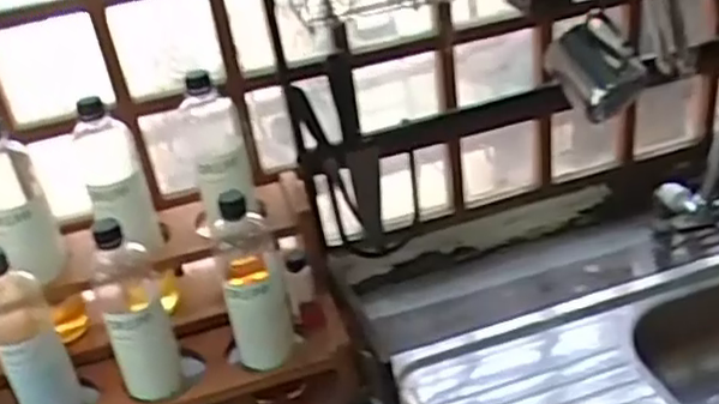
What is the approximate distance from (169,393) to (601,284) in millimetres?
585

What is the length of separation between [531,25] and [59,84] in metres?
0.607

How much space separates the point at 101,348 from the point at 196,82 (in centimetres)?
33.6

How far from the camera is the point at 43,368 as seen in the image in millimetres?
866

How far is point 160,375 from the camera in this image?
0.925 metres

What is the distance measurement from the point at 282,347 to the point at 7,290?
0.308 m

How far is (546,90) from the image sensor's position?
1.091 m

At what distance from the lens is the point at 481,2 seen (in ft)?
3.286

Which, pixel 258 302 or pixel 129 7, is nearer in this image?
pixel 258 302

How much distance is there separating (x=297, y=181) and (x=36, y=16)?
0.380 m

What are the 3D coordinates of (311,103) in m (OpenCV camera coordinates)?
(-0.061, -0.124, 1.034)

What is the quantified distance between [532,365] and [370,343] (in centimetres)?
21.3

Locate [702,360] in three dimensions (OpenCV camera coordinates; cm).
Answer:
(45.9, 21.2, 109.5)

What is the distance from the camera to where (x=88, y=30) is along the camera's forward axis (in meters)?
0.947

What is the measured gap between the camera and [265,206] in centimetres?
104.9

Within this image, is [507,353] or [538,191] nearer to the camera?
[507,353]

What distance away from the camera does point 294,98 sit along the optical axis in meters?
1.007

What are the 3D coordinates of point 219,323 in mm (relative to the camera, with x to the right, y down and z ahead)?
(-168, 145, 976)

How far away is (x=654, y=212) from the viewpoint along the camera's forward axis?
123.1 centimetres

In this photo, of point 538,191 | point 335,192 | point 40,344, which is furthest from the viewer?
point 538,191

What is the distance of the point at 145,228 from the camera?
3.316 feet

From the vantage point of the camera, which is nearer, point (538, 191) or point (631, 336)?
point (631, 336)

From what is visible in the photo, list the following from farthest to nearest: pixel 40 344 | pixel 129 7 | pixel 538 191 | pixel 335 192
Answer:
pixel 538 191 → pixel 335 192 → pixel 129 7 → pixel 40 344
